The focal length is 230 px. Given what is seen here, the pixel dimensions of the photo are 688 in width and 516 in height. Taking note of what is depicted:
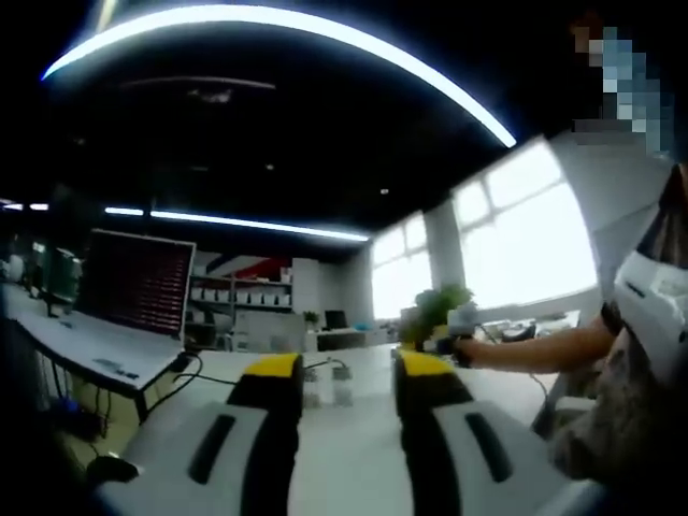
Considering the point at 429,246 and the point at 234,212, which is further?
the point at 234,212

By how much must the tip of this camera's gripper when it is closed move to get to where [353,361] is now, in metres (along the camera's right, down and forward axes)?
(0.019, 0.436, 0.820)

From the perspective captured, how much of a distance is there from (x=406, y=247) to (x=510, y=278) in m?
2.086

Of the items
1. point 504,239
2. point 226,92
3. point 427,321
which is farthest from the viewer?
point 504,239

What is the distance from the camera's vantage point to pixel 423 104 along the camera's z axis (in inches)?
78.27

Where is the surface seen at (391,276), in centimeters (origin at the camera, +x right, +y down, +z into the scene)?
(82.8, 42.4, 433.5)

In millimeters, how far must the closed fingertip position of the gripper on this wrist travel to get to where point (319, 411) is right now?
388

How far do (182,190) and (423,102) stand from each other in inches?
159.00

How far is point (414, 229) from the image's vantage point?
3.862 metres

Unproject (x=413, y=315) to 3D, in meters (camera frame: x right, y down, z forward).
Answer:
(0.382, 0.361, 1.273)

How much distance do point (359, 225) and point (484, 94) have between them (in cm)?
361.6

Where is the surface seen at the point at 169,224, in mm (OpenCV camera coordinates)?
(-4196, -721, 3948)

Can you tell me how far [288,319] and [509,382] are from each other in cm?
150.4

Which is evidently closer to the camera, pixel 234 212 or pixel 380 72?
pixel 380 72

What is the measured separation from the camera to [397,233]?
430.9cm

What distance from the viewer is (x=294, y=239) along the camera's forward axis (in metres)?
5.468

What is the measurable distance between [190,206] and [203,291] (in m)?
2.001

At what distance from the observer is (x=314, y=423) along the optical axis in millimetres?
328

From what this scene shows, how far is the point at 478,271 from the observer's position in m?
2.589

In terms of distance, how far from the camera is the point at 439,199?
3.320 m

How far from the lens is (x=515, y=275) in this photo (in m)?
2.085

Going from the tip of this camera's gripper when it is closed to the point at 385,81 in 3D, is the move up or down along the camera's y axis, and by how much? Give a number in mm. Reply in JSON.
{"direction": "up", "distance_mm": 1799}

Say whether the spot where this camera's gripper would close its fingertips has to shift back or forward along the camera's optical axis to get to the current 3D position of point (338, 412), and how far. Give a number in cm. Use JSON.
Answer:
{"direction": "forward", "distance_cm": 25.8}

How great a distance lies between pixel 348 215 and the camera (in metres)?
4.474

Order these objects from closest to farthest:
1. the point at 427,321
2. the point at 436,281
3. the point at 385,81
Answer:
the point at 427,321
the point at 385,81
the point at 436,281

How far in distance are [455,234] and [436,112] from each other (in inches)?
68.12

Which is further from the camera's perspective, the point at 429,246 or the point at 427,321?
the point at 429,246
